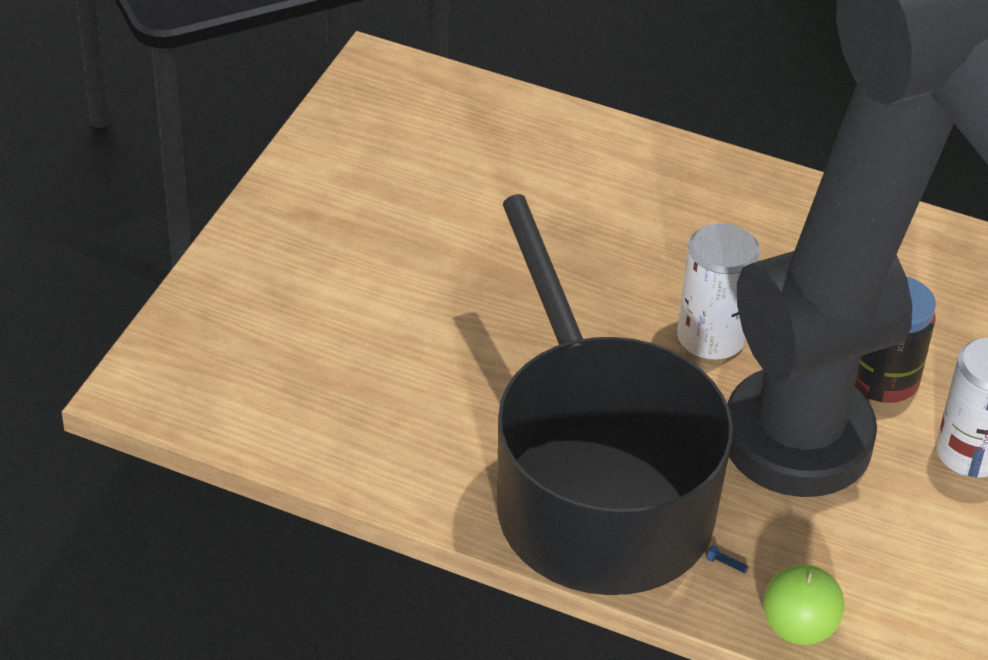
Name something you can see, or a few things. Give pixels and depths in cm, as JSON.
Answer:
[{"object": "pot", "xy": [606, 450], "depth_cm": 207.3}, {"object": "bolt", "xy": [725, 559], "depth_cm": 198.4}]

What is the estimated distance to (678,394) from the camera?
80.03 inches

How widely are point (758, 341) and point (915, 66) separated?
421mm

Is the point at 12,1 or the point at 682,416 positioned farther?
the point at 12,1

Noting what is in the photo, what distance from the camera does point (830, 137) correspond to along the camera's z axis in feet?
11.349

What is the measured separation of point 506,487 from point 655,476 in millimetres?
168

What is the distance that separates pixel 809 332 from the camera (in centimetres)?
190.7

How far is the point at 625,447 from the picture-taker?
207.7 cm

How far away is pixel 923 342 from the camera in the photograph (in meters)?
2.077

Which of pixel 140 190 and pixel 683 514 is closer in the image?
pixel 683 514

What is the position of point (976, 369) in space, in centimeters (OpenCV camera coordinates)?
(42.0, 3.4, 199.6)

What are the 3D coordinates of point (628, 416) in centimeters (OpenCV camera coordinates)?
(12.2, 7.8, 208.1)

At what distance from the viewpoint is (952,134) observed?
347.5 cm

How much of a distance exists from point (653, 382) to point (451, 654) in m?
0.828

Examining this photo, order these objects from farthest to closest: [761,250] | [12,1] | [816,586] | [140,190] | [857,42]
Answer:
[12,1] → [140,190] → [761,250] → [816,586] → [857,42]

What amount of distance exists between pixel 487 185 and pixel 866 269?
568mm

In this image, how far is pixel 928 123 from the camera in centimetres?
170.0

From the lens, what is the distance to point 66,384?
3.057 meters
